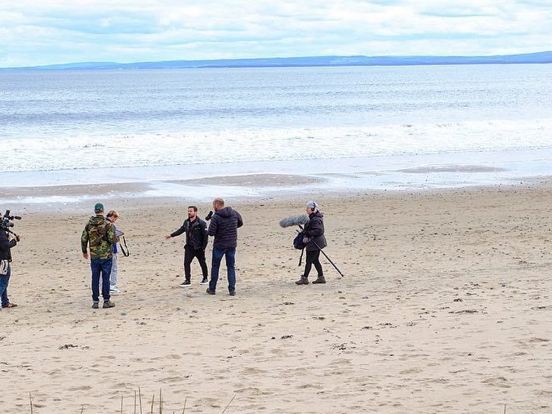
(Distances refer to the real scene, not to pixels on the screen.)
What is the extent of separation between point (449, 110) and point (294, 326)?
66151mm

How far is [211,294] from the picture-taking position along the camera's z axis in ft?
43.0

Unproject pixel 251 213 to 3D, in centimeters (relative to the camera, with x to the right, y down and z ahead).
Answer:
(-58, 16, 2197)

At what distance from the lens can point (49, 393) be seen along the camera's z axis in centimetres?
810

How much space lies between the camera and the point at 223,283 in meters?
14.0

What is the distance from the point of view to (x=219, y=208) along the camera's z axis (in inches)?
513

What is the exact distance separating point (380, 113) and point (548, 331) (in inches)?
2448

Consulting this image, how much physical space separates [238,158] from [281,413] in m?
30.6

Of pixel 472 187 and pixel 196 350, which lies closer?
pixel 196 350

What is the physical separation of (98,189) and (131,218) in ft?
19.7

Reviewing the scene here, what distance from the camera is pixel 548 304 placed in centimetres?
1118

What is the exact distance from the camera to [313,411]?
754 cm

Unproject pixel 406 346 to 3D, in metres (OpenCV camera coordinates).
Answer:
(1.34, 1.44, 9.51)

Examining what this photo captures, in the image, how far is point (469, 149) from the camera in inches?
1626

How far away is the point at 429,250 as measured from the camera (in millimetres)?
16629

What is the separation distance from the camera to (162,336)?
34.1 feet

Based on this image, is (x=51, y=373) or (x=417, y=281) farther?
(x=417, y=281)

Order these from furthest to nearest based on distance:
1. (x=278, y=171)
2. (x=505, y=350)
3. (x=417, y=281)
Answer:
(x=278, y=171) > (x=417, y=281) > (x=505, y=350)

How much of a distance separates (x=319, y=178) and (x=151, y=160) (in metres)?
9.85

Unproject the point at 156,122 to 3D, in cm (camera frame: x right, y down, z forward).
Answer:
(-838, -595, 6343)

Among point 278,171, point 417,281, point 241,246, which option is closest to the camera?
point 417,281

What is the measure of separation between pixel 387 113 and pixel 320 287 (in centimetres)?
5888

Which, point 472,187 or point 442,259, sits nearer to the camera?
point 442,259
